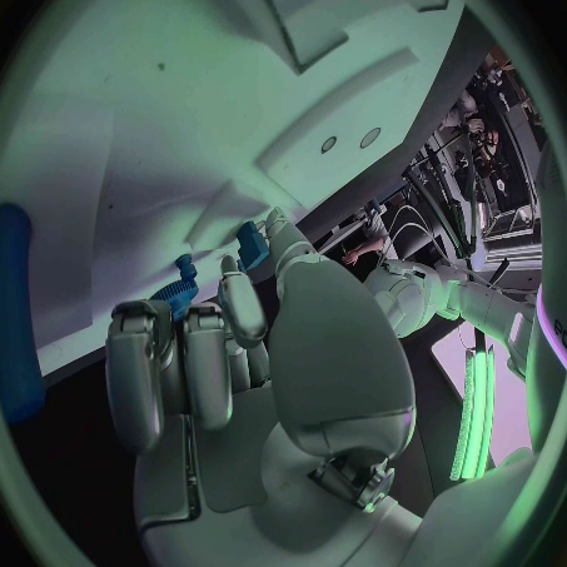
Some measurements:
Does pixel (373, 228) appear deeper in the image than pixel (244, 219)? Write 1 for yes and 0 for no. 1
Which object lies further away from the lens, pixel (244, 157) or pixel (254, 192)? Pixel (254, 192)
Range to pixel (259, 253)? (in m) 0.116 m
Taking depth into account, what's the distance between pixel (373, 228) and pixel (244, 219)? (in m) 1.532 m
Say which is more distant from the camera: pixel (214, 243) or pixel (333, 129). Pixel (214, 243)
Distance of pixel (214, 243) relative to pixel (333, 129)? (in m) 0.103 m
